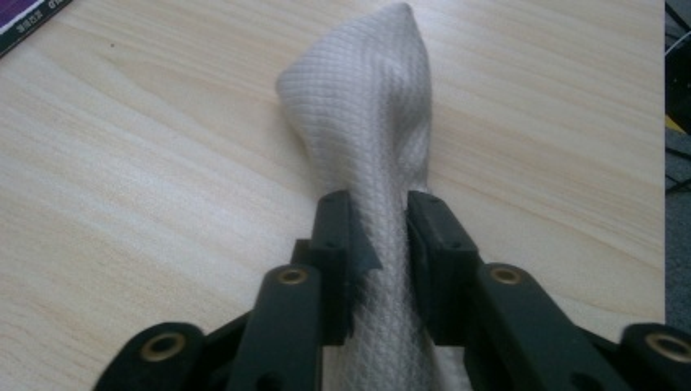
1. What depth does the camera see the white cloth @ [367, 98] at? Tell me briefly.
The range from the camera to the white cloth @ [367, 98] is 9.8 cm.
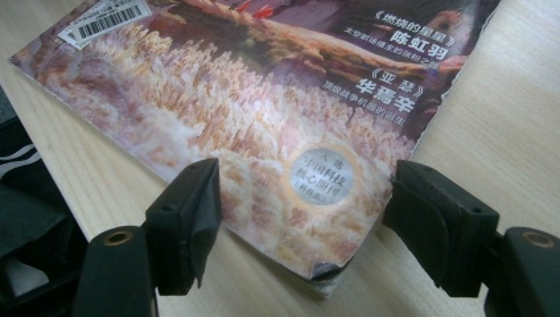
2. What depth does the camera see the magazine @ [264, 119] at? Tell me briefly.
The range from the camera to the magazine @ [264, 119] is 10.7 cm.
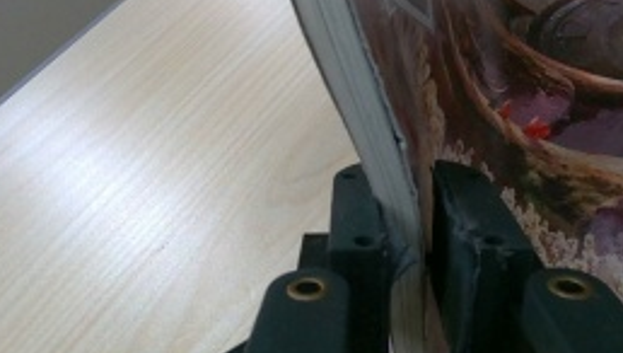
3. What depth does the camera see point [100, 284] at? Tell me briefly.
The range from the camera to point [100, 284] is 24.5 cm.
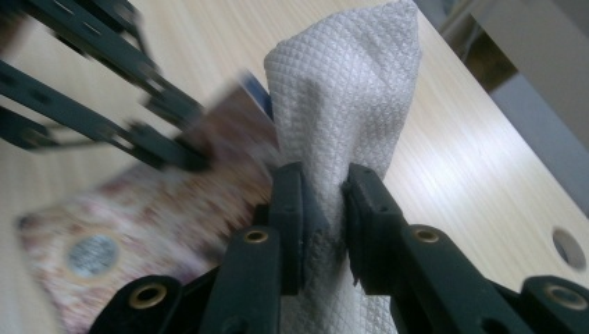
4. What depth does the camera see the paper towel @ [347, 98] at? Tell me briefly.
The range from the camera to the paper towel @ [347, 98] is 9.1 cm.
